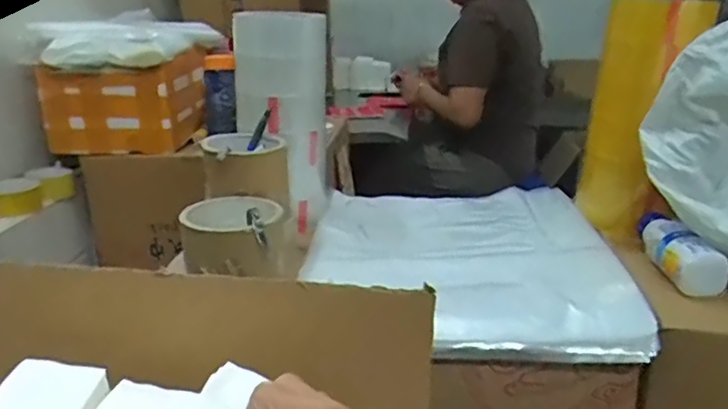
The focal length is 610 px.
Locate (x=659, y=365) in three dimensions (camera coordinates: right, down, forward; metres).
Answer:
(0.276, 0.151, 0.570)

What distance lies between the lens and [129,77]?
45.31 inches

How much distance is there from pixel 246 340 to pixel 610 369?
0.34 metres

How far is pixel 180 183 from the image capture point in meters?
1.15

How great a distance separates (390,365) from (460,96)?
1253 millimetres

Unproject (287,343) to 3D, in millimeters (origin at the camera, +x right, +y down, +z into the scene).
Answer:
(-59, 107, 469)

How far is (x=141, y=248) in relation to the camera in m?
1.24

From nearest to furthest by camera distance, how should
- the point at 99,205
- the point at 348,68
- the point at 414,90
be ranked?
the point at 99,205 < the point at 414,90 < the point at 348,68

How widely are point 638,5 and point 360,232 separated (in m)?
0.40

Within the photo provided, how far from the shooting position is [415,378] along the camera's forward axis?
468mm

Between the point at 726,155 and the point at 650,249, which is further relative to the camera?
the point at 650,249

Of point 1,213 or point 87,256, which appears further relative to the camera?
point 87,256

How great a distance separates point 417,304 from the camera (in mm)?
441

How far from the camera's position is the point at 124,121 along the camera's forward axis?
3.877 ft

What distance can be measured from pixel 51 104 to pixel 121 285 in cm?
84.5

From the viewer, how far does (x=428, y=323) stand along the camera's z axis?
1.468 ft

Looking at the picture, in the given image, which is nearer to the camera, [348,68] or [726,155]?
[726,155]

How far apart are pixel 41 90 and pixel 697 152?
1.10m

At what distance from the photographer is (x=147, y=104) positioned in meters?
1.17

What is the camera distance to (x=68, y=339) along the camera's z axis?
489 mm

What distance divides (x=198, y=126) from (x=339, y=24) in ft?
4.96

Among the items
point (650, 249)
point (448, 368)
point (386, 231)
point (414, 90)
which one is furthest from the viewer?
point (414, 90)

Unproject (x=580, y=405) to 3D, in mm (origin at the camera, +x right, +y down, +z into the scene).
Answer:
(207, 192, 584)
